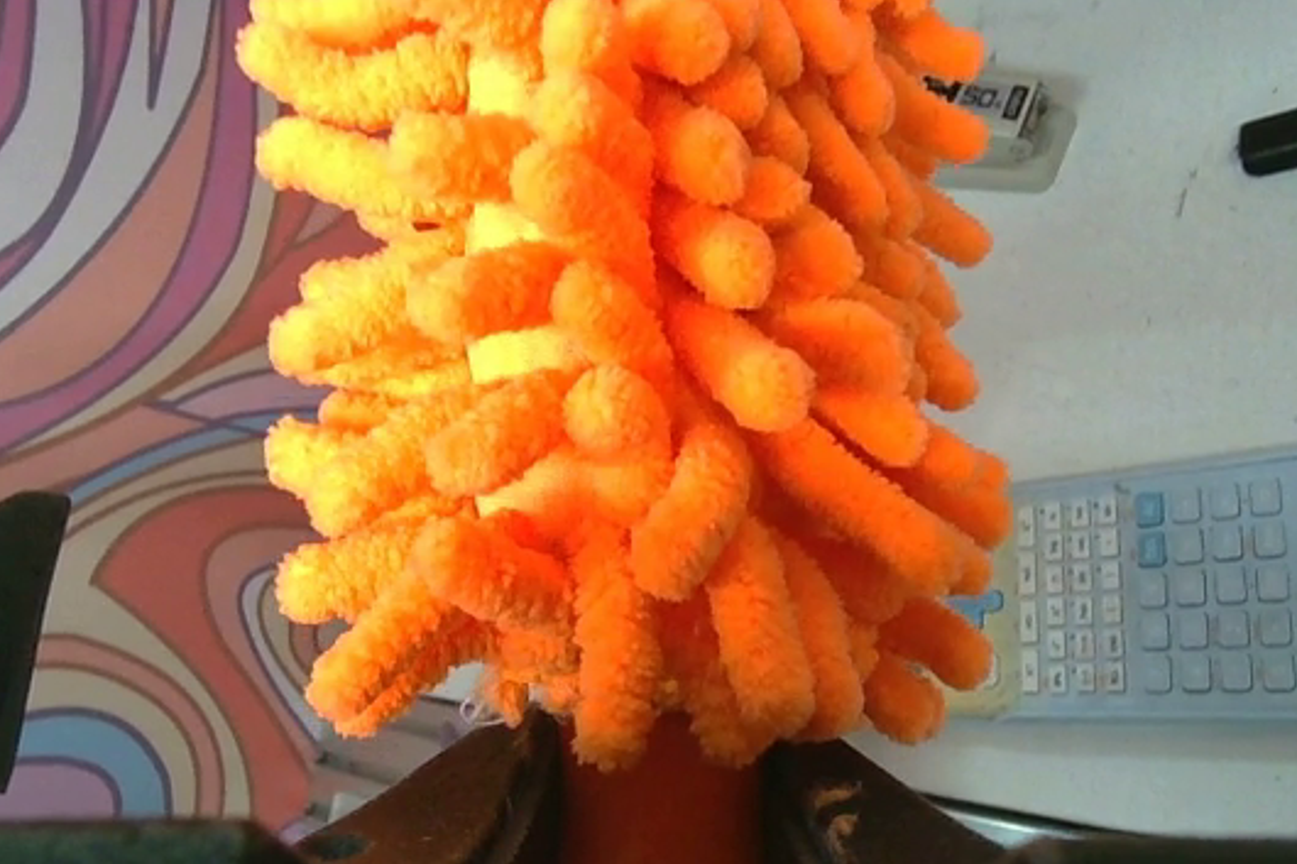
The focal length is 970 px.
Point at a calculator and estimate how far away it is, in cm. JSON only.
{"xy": [1161, 591], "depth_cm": 29.6}
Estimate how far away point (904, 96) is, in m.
0.12
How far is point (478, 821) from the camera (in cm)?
8.4
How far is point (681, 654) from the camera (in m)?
0.10
